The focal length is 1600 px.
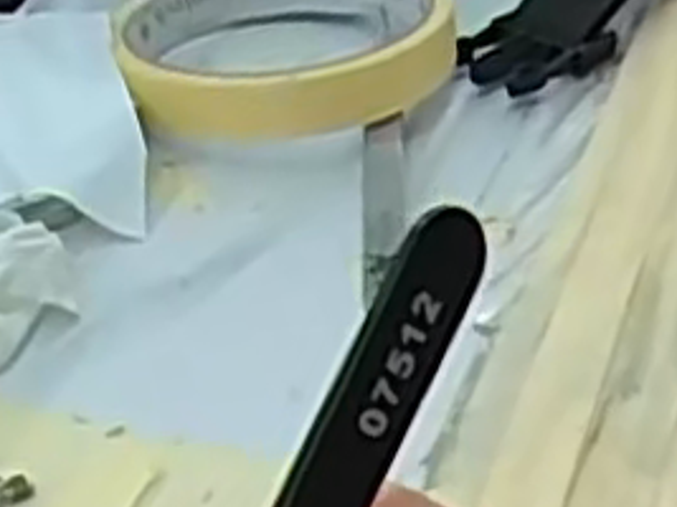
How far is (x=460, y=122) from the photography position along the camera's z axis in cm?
40.6

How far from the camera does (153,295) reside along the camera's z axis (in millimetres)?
344

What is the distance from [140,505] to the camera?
285mm

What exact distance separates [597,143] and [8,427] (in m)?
0.164

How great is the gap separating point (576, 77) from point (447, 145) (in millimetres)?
47

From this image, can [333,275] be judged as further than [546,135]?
No

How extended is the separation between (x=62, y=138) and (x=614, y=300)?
0.139 m

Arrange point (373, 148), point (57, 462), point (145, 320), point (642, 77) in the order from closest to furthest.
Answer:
1. point (57, 462)
2. point (145, 320)
3. point (373, 148)
4. point (642, 77)

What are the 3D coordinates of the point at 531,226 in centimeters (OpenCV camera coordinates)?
(4.3, -0.6, 35.8)

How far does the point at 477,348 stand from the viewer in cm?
32.6

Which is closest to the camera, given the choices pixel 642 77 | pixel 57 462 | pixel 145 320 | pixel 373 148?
pixel 57 462

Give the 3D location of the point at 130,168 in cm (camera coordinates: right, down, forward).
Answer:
(-4.7, -1.9, 36.7)

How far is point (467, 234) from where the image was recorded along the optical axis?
0.145 m

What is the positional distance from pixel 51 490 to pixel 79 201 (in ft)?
0.289

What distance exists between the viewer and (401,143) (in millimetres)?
384

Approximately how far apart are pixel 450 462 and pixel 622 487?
1.23 inches

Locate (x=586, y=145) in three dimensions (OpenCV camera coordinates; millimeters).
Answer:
(61, -26, 390)

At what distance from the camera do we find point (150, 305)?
0.342 meters

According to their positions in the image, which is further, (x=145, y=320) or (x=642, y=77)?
(x=642, y=77)

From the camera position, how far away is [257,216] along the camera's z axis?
1.197 ft

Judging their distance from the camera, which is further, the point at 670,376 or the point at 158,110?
the point at 158,110

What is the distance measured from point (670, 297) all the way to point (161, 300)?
0.107 meters

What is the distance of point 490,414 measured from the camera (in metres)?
0.302
